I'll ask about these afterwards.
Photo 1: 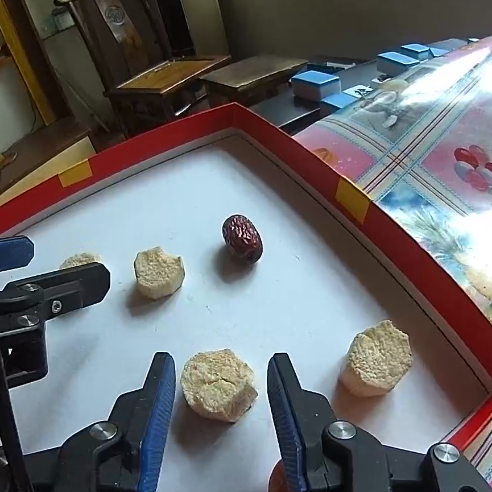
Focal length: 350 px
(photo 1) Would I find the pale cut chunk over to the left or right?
right
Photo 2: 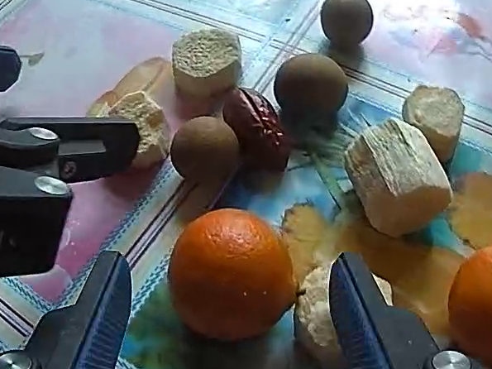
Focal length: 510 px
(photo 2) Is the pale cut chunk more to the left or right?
right
